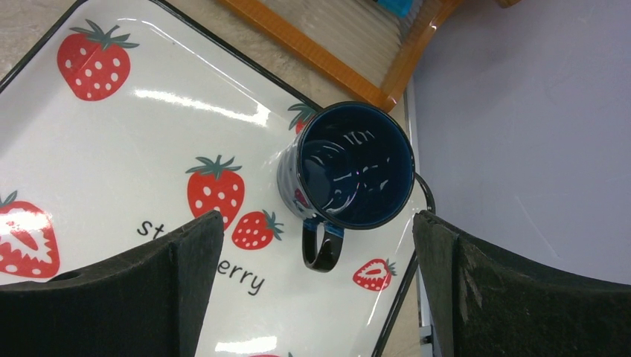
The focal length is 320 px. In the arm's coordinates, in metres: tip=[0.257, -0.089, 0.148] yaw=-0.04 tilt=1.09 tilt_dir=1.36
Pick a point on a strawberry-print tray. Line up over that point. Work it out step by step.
Strawberry-print tray: pixel (152, 123)
Where the gripper would land: (268, 225)
Error right in the picture ~ -0.096 m
Error up in the picture ~ 0.079 m
Picture right, in the arm's axes = (cos(yaw), sin(yaw)) = (cos(-0.04), sin(-0.04)) = (0.999, -0.040)
Picture up, in the arm's axes = (-sin(yaw), cos(yaw)) = (0.040, 0.999)
Move = error right * picture right + error up * picture up = -0.096 * (0.999, -0.040) + 0.079 * (0.040, 0.999) = (-0.093, 0.083) m
Target = tip + move = (0.257, -0.089) + (-0.093, 0.083) = (0.164, -0.006) m
Length of the move = sqrt((-0.093)**2 + 0.083**2) = 0.125 m
Lined up to begin with (within 0.02 m)? 0.125 >= 0.02, so no
